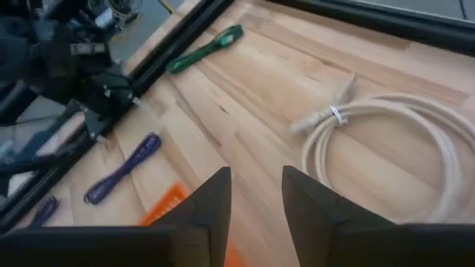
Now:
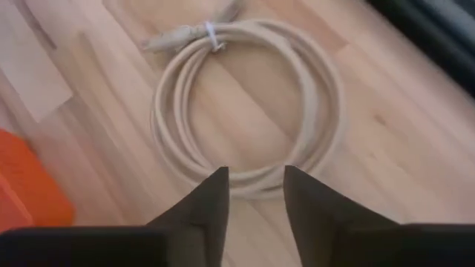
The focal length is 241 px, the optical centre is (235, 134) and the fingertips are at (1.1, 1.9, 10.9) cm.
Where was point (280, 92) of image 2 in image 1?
[411, 148]
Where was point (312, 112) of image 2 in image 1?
[453, 160]
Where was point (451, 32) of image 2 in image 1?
out of view
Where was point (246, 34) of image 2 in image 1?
[366, 108]
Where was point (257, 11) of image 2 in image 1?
[367, 90]
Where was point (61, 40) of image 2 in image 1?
[224, 140]
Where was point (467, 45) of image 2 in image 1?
out of view
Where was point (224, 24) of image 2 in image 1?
[344, 105]
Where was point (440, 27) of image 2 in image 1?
out of view
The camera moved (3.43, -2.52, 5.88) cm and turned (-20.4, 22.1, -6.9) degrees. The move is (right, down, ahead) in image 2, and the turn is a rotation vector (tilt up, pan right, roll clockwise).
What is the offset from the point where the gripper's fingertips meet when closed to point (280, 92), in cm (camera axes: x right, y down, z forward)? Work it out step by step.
Match in image 1: (411, 148)
Lens distortion: small, but the point shifts too little to triangulate reliably
Estimated depth ≈ 20.4 cm
Right of the camera = (x - centre x) × depth / focal length = (280 - 235) × 20.4 / 241 = 3.8 cm
Down from the camera = (y - centre y) × depth / focal length = (92 - 134) × 20.4 / 241 = -3.6 cm
Offset = (right, down, depth) - fingertips = (3.8, -3.6, 20.4) - (1.1, 1.9, 10.9) = (2.7, -5.5, 9.5) cm
Between the fingers? no
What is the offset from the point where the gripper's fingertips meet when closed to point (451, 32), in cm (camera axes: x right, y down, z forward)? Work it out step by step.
Match in image 1: out of view, so can't triangulate
Estimated depth ≈ 18.4 cm
Right of the camera ≈ 16.7 cm
Down from the camera ≈ -7.9 cm
Offset = (right, down, depth) - fingertips = (16.7, -7.9, 18.4) - (1.1, 1.9, 10.9) = (15.6, -9.8, 7.5) cm
Between the fingers? no
